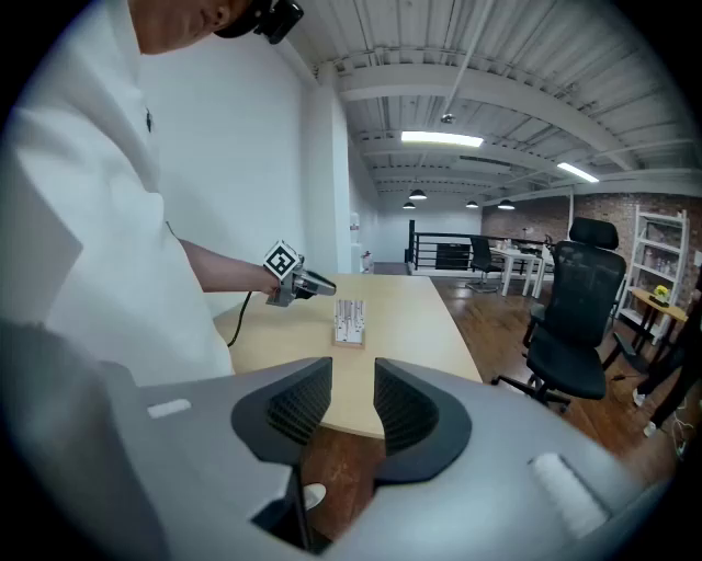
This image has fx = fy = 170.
Give your best guess for how wide the card is. I need it in centimetres.
Approx. 8.8 cm.
depth from camera for the card
I need it in centimetres.
Approx. 48.3 cm.
